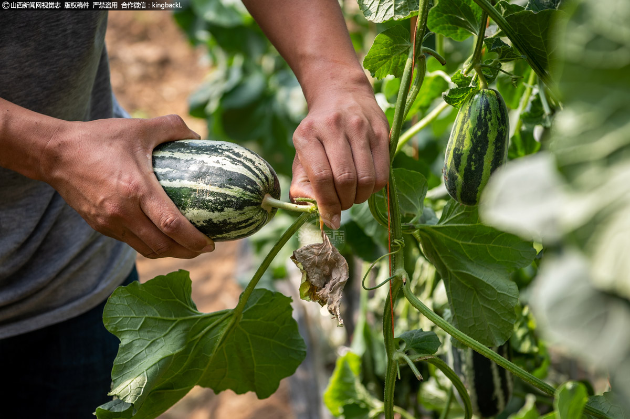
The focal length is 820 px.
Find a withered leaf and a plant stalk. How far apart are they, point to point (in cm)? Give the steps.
Withered leaf: at (322, 274), depth ≈ 81.1 cm
Plant stalk: at (268, 262), depth ≈ 82.6 cm
Gap across the image ≈ 5.5 cm
Depth gap = 82.6 - 81.1 = 1.5 cm
Total distance = √(gap across the image² + depth gap²) = √(5.5² + 1.5²) = 5.7 cm
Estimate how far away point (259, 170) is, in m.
0.875
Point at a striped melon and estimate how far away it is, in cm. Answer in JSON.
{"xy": [217, 185], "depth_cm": 84.9}
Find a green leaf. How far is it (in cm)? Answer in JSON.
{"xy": [476, 272], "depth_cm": 87.2}
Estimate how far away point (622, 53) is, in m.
0.507
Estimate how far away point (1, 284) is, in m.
0.971
